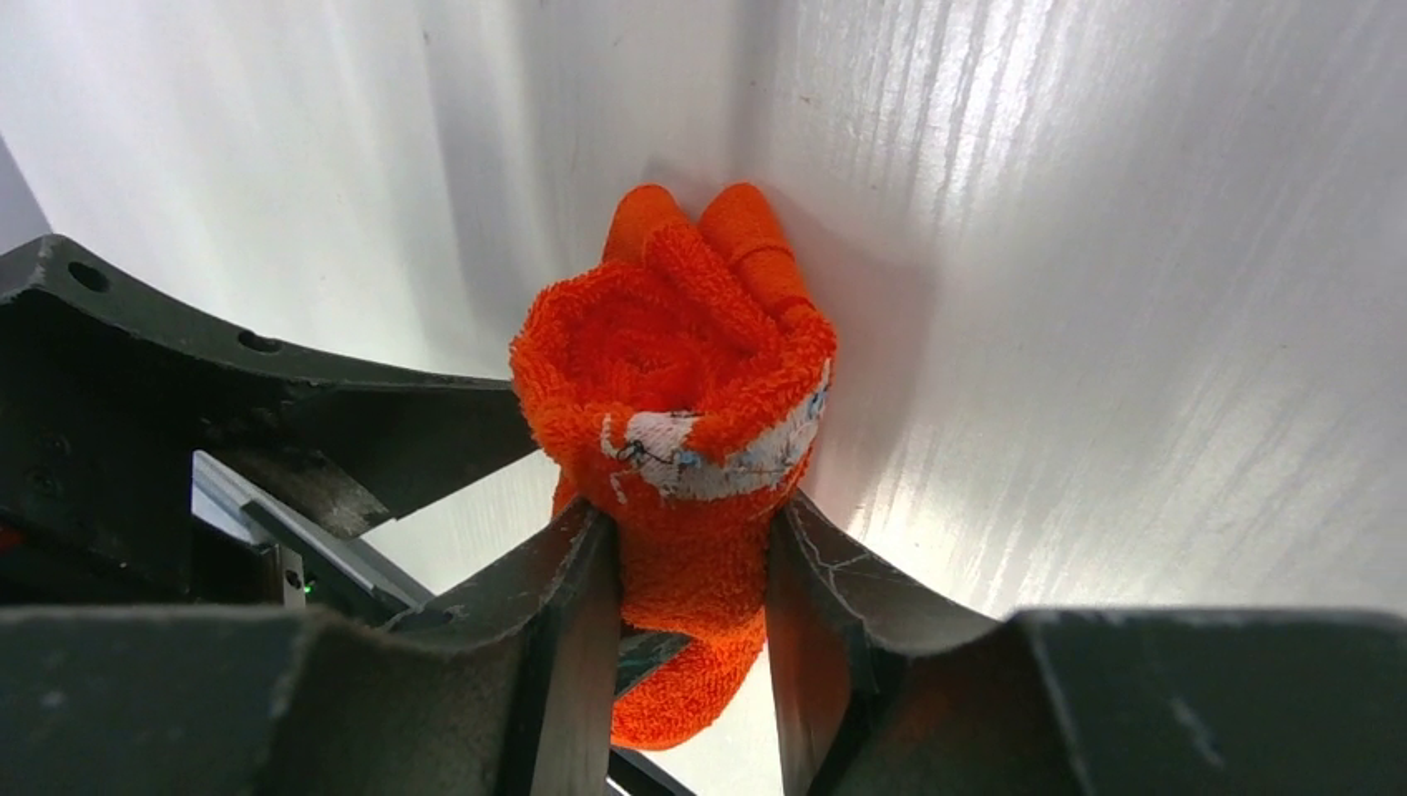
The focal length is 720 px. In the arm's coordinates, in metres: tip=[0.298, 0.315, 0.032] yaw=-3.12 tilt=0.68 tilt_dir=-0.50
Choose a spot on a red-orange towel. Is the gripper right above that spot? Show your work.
Red-orange towel: pixel (671, 357)
Spot straight below the gripper: (755, 425)
Offset right in the picture ~ -0.001 m
Offset up in the picture ~ 0.031 m
Picture right, in the arm's axes = (cos(yaw), sin(yaw)) = (cos(-3.12), sin(-3.12)) = (-1.000, -0.022)
Picture up, in the arm's axes = (-sin(yaw), cos(yaw)) = (0.022, -1.000)
Move = offset right * picture right + offset up * picture up = -0.001 * (-1.000, -0.022) + 0.031 * (0.022, -1.000) = (0.002, -0.031) m
Target = tip + move = (0.298, 0.315) + (0.002, -0.031) = (0.300, 0.284) m
Length of the move = sqrt(0.002**2 + (-0.031)**2) = 0.031 m
Lined up (within 0.02 m)? 0.031 >= 0.02, so no
